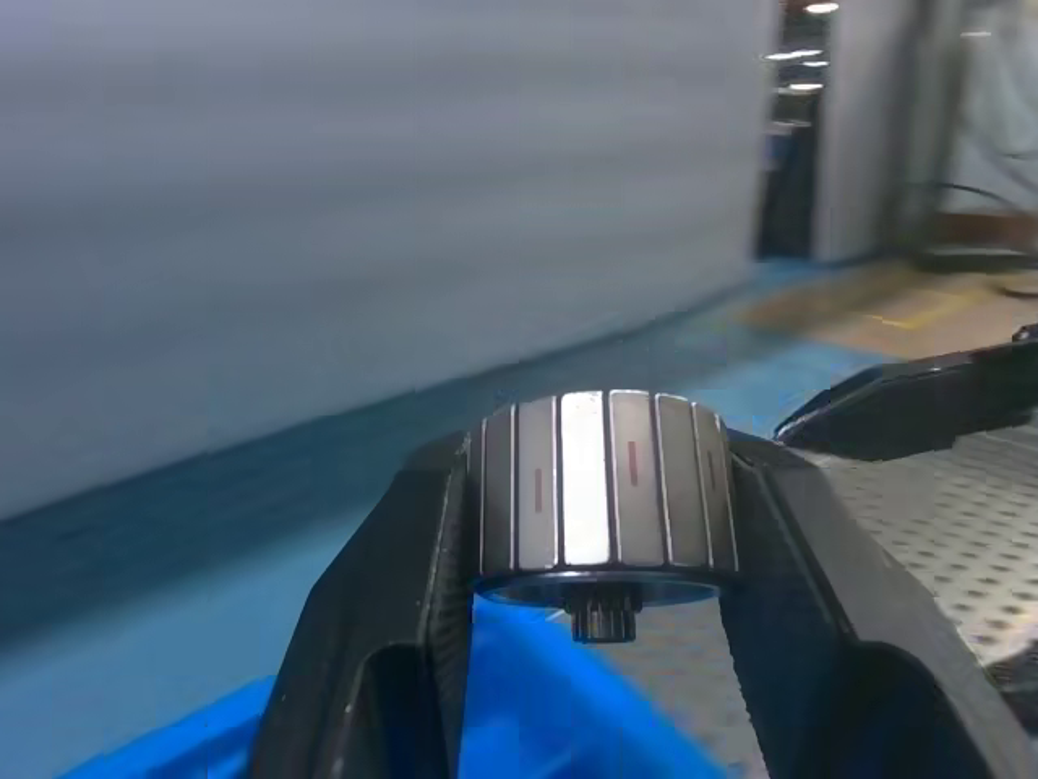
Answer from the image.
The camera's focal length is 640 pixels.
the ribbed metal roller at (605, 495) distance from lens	77mm
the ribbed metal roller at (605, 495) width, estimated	32mm
